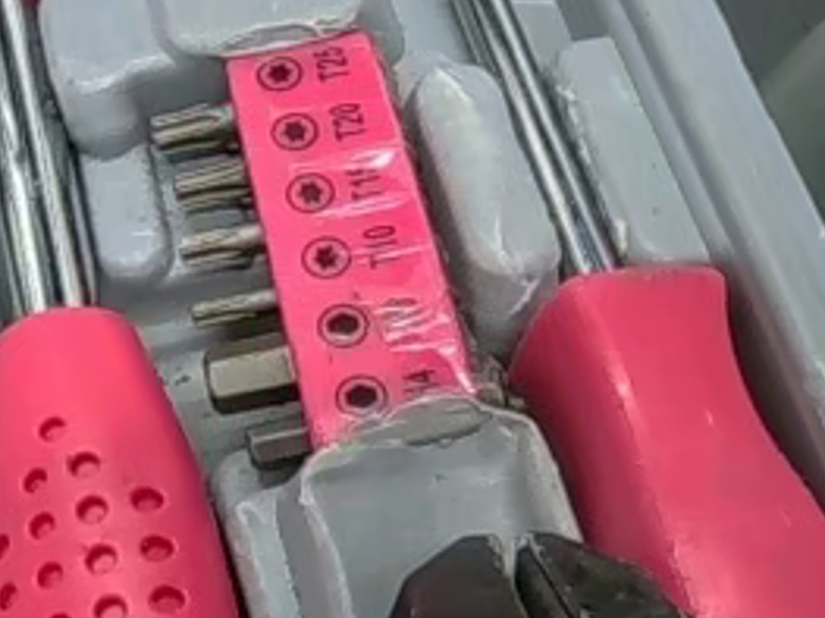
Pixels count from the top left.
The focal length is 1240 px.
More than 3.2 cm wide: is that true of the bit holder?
no
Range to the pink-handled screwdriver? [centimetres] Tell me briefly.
Along the camera's viewing axis, the pink-handled screwdriver is 10.1 cm out.
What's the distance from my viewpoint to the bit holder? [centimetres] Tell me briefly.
From the lens, the bit holder is about 11.9 cm away.
